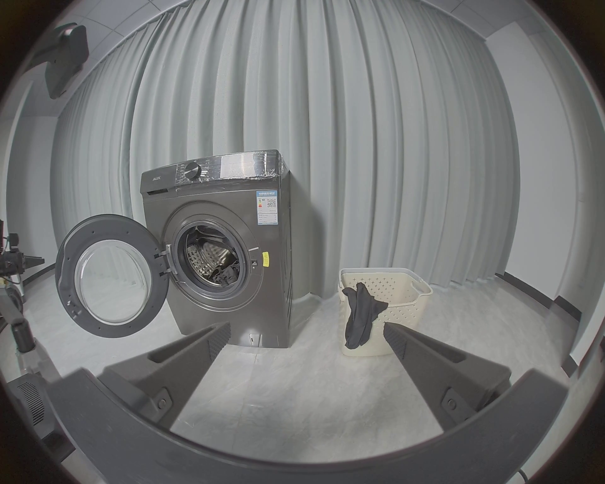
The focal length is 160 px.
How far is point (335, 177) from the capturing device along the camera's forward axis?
0.882m

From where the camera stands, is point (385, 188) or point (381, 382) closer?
point (381, 382)

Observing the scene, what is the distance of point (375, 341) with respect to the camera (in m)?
0.600

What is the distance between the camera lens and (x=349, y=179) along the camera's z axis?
3.042 ft

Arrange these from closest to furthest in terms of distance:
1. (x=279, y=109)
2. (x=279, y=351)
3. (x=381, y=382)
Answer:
(x=381, y=382), (x=279, y=351), (x=279, y=109)

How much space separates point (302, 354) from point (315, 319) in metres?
0.268

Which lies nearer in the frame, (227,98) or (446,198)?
(227,98)

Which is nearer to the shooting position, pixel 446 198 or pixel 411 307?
pixel 411 307

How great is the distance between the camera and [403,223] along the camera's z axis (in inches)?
38.24

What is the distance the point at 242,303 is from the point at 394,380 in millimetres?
721

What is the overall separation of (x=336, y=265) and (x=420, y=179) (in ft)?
2.584

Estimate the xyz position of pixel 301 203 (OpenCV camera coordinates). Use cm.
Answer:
(-0.9, -22.1, 92.8)

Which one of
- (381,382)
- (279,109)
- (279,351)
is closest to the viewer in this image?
(381,382)

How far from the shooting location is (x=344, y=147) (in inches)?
34.79

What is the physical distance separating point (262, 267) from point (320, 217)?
0.517 meters

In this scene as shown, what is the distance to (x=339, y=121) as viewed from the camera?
0.806 m

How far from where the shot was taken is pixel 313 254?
1.057 meters

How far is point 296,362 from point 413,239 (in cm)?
100.9

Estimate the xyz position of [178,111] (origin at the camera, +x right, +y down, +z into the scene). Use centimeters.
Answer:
(-83.8, -87.9, 74.7)

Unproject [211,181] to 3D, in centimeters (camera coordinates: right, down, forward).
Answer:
(-30.1, -19.8, 47.8)

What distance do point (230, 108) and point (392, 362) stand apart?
1.622 m

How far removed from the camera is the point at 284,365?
0.618 metres

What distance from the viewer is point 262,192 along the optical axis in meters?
0.498
